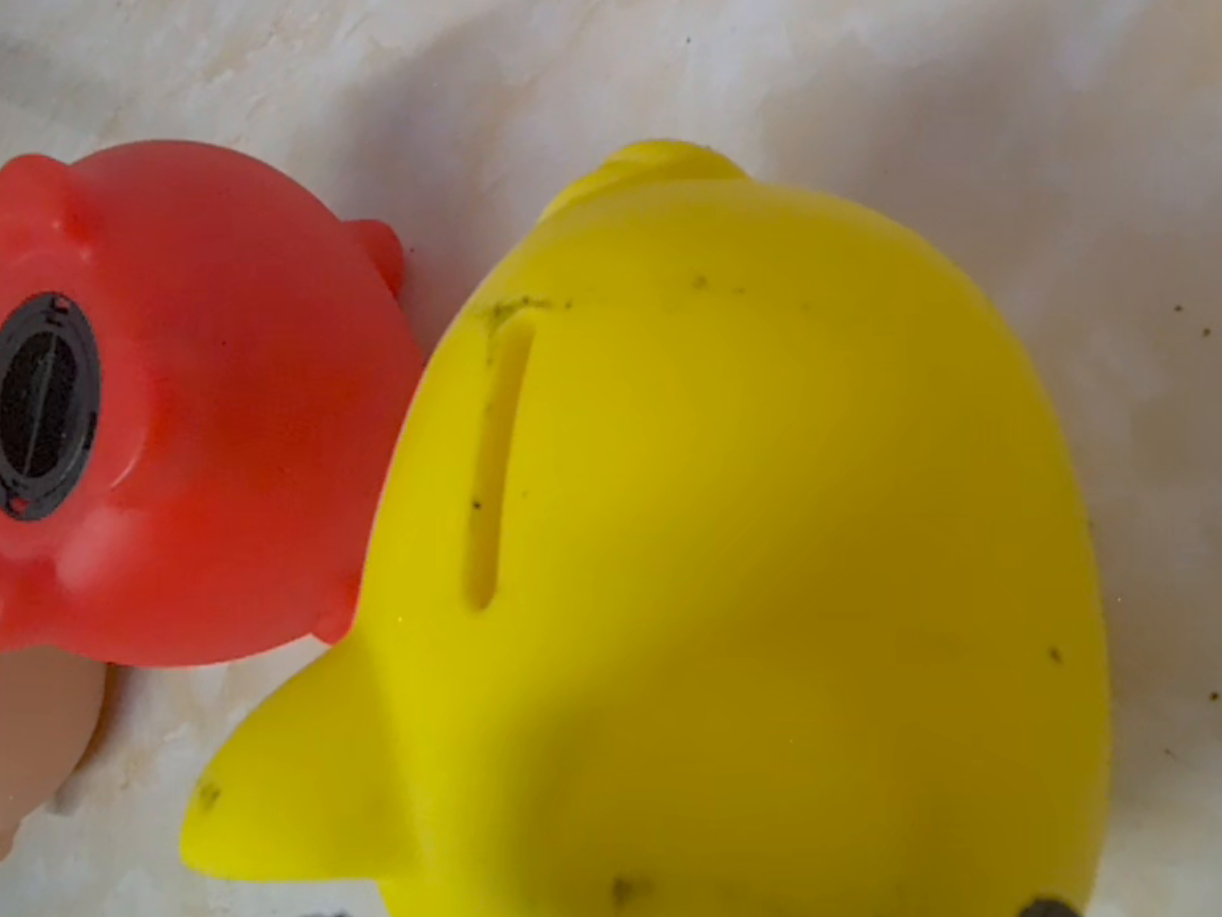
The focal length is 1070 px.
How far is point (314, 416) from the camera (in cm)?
22.4
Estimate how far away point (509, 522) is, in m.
0.117
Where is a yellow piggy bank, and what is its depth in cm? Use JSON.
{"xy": [700, 725], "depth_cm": 10.0}
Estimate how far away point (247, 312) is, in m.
0.221
